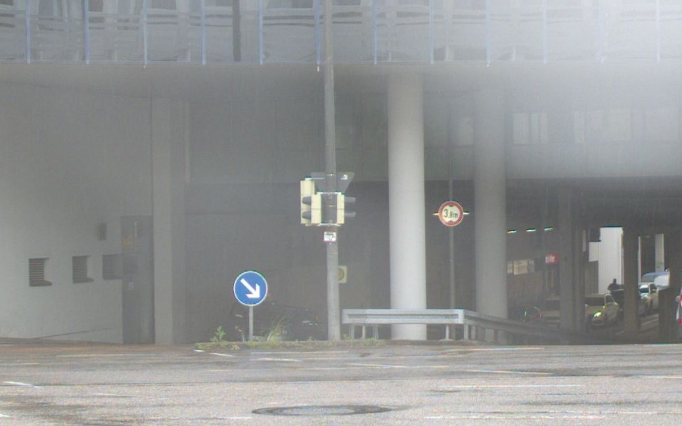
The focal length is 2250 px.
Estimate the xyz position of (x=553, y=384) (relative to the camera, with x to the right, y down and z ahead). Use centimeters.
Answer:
(220, 176, 2325)

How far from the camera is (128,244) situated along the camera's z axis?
57260mm

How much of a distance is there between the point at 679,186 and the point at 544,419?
162ft

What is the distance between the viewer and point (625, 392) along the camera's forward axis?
21.6 m

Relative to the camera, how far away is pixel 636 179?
67107 millimetres

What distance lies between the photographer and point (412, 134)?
50.2m

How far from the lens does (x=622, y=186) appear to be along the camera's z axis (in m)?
67.4

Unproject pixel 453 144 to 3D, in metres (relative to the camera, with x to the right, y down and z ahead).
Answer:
(2.93, -1.78, 58.73)

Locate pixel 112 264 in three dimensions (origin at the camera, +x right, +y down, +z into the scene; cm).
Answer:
(-571, 130, 5640)

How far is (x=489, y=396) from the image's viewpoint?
69.5 ft

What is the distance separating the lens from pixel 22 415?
20.1m

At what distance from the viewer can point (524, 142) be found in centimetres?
5775

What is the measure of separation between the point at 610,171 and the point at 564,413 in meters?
38.6

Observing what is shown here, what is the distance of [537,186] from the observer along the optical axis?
223ft
